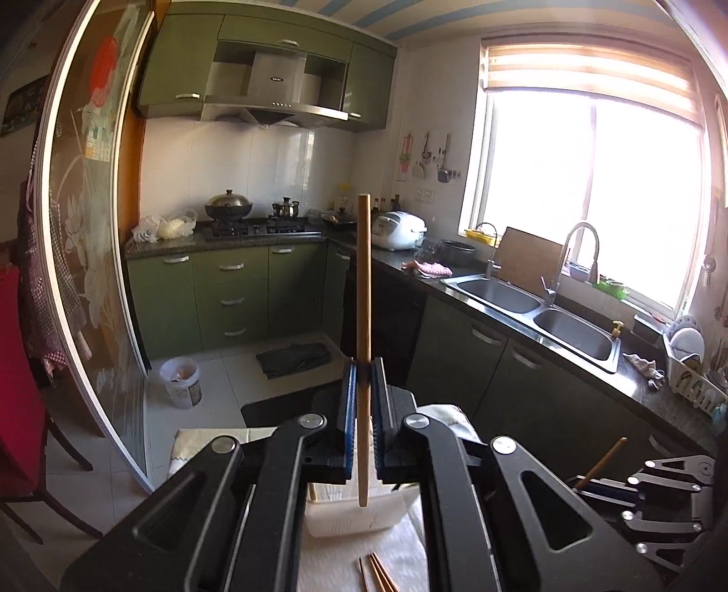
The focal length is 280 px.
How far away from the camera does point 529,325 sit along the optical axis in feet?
2.792

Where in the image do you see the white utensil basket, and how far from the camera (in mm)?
[351, 519], 263 mm

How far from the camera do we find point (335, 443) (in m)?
0.076

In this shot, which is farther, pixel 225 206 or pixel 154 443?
pixel 225 206

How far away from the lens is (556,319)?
1.019 metres

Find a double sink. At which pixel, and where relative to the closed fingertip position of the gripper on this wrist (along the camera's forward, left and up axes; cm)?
(546, 314), offset (87.3, -78.4, -3.5)

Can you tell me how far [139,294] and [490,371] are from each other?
176.0 cm

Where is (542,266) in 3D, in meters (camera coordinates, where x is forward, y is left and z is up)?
(1.152, -0.876, 0.156)

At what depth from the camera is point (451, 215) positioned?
64.15 inches

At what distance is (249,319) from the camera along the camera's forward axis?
1.698 meters

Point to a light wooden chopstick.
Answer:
(362, 291)

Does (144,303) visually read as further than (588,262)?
Yes

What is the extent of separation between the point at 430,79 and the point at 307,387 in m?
2.235

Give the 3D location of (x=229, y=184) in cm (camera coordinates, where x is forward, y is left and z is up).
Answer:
(174.1, 95.1, 81.8)

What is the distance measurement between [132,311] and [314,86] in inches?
81.38

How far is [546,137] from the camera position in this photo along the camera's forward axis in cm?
110.6

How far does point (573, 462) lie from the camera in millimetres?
613

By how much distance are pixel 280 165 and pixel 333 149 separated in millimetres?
480

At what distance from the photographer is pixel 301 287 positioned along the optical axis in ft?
5.976

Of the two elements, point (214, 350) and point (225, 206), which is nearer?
point (225, 206)
